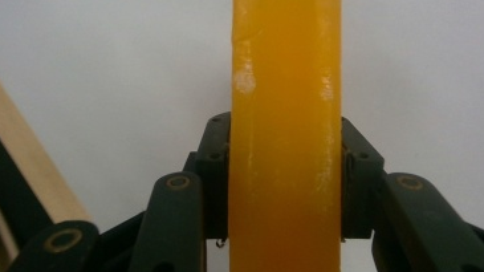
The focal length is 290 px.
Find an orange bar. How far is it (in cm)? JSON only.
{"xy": [285, 145], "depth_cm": 7.6}
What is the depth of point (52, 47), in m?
0.195
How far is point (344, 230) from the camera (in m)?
0.080
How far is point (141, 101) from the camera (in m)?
0.189
